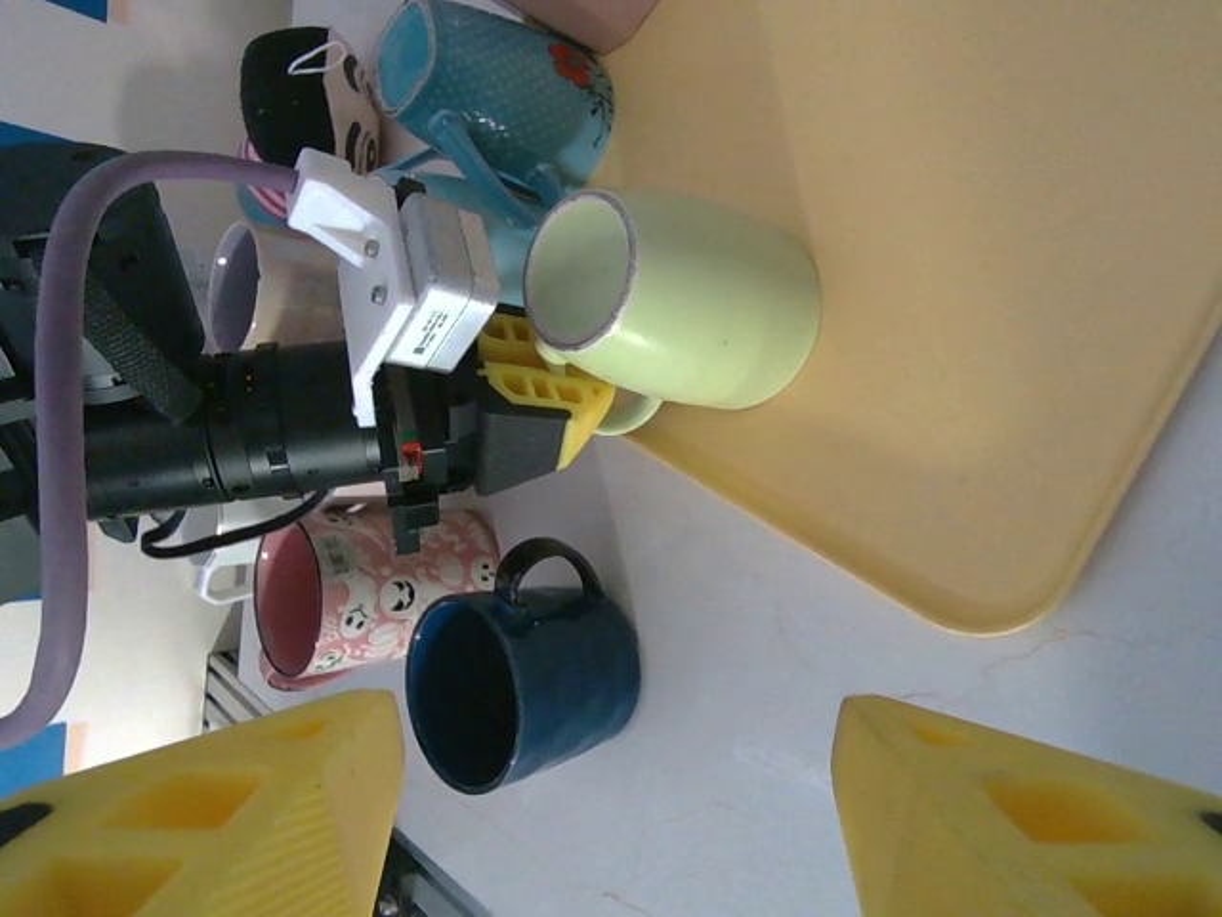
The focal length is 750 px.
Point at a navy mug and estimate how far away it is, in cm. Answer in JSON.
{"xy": [524, 677], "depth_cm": 32.0}
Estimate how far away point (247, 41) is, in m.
0.74
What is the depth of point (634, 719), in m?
0.38
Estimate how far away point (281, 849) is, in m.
0.06
